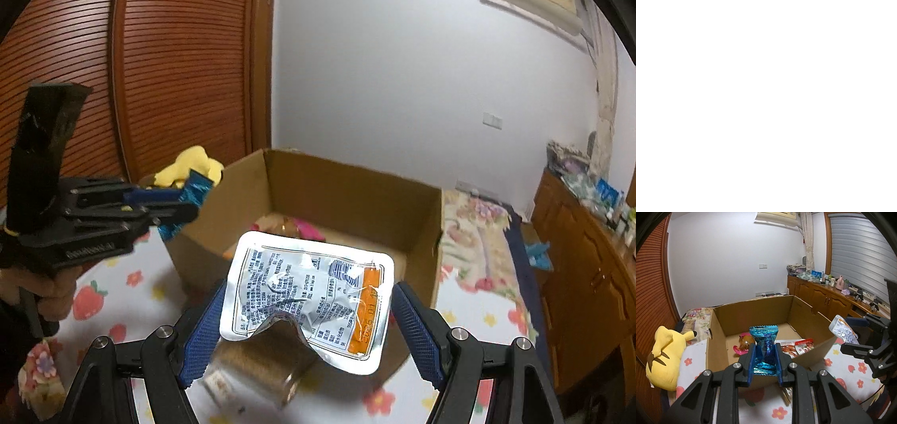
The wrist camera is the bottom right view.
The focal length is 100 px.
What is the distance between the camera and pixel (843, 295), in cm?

~101.3 centimeters.

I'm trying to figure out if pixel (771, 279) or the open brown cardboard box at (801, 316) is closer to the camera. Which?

The open brown cardboard box at (801, 316).

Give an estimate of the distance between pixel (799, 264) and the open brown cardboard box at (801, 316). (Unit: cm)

~211.9 centimeters.

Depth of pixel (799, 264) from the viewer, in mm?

~1933 millimeters.

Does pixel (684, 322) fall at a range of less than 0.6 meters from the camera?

No.

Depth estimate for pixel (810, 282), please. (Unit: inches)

~59.8 inches.

